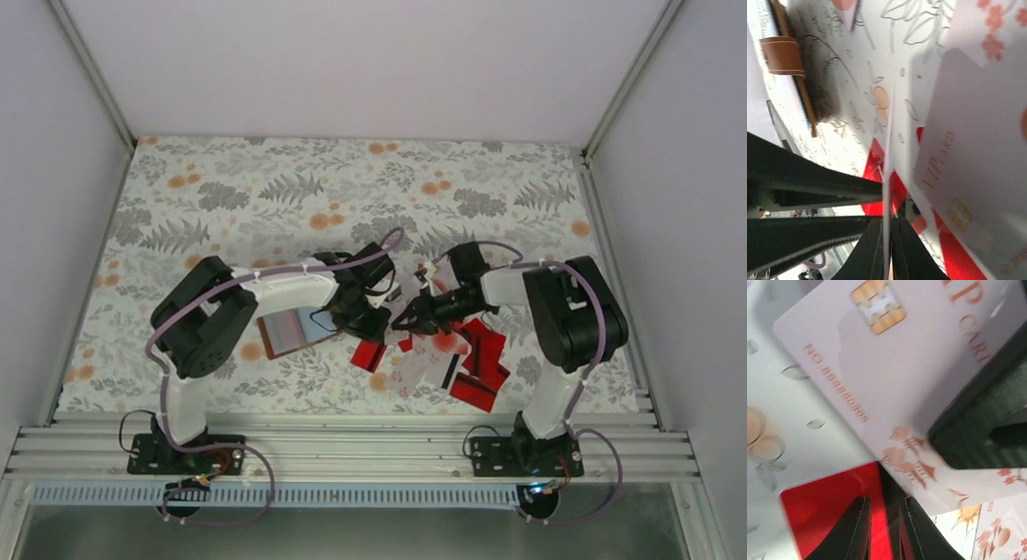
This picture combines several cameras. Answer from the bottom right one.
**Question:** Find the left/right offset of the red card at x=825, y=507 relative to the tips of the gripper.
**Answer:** left 23 mm

